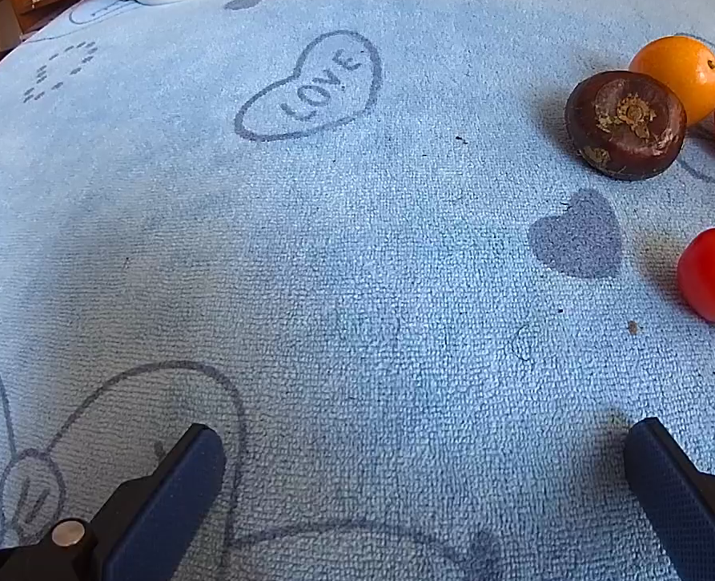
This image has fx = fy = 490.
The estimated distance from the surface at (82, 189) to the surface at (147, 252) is 5.9 centimetres.
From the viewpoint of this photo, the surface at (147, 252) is 15.5 centimetres away.
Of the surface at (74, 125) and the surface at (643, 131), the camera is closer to the surface at (643, 131).
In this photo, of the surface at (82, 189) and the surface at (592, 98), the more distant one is the surface at (82, 189).
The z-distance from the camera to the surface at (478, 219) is 14.6 centimetres.
